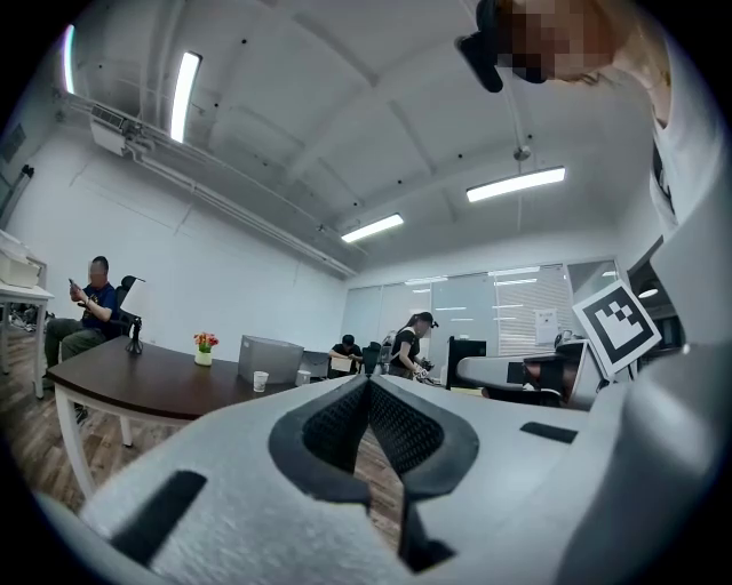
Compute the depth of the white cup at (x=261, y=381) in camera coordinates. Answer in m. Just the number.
0.70
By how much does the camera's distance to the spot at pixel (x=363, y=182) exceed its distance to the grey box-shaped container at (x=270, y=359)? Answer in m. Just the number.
1.97
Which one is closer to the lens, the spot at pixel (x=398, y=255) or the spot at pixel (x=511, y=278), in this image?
spot at pixel (x=511, y=278)
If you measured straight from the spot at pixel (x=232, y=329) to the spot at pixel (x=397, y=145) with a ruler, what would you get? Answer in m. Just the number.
4.04
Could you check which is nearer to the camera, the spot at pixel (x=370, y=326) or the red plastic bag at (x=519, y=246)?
Not in frame
